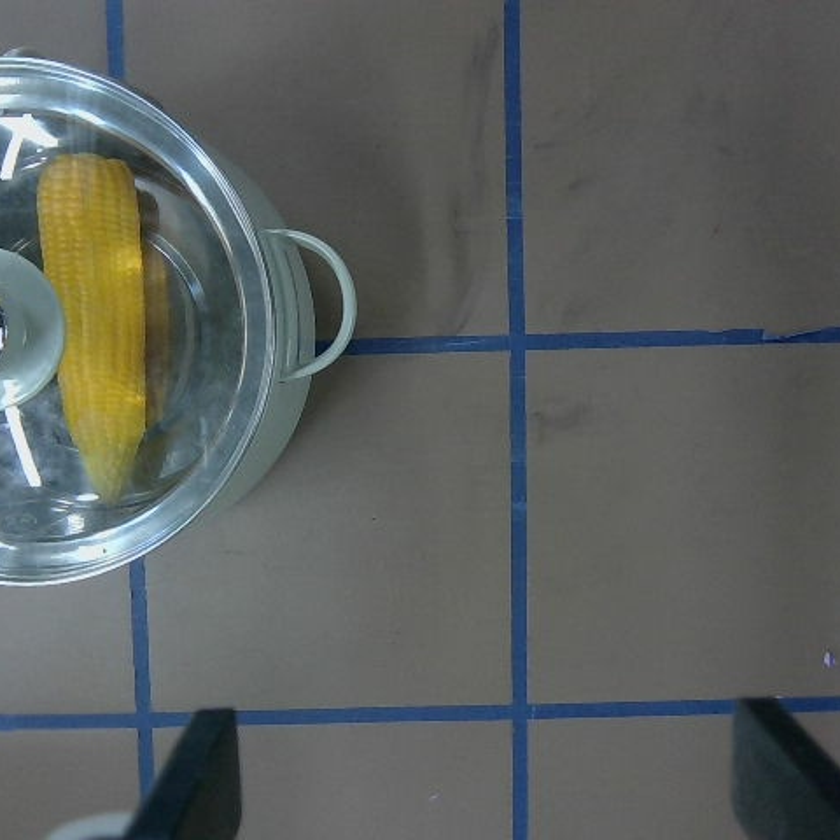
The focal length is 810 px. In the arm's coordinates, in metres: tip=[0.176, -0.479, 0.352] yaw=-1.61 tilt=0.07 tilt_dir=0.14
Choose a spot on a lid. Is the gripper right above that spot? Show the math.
Lid: pixel (48, 424)
Going straight down, the gripper lands at: (447, 496)
Error right in the picture ≈ -0.191 m
Error up in the picture ≈ 0.054 m
Picture right, in the arm's axes = (cos(yaw), sin(yaw)) = (cos(-1.61), sin(-1.61)) = (-0.039, -0.999)
Picture up, in the arm's axes = (-sin(yaw), cos(yaw)) = (0.999, -0.039)
Move = error right × picture right + error up × picture up = -0.191 × (-0.039, -0.999) + 0.054 × (0.999, -0.039) = (0.061, 0.189) m
Target = tip + move = (0.176, -0.479) + (0.061, 0.189) = (0.237, -0.290) m
Length of the move = √(0.061² + 0.189²) = 0.199 m
Lined up (within 0.02 m)? 0.199 ≥ 0.02, so no
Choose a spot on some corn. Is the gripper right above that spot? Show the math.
Corn: pixel (86, 191)
Going straight down, the gripper lands at: (447, 496)
Error right in the picture ≈ -0.171 m
Error up in the picture ≈ 0.163 m
Picture right, in the arm's axes = (cos(yaw), sin(yaw)) = (cos(-1.61), sin(-1.61)) = (-0.039, -0.999)
Picture up, in the arm's axes = (-sin(yaw), cos(yaw)) = (0.999, -0.039)
Move = error right × picture right + error up × picture up = -0.171 × (-0.039, -0.999) + 0.163 × (0.999, -0.039) = (0.170, 0.164) m
Target = tip + move = (0.176, -0.479) + (0.170, 0.164) = (0.346, -0.315) m
Length of the move = √(0.170² + 0.164²) = 0.236 m
Lined up (within 0.02 m)? 0.236 ≥ 0.02, so no
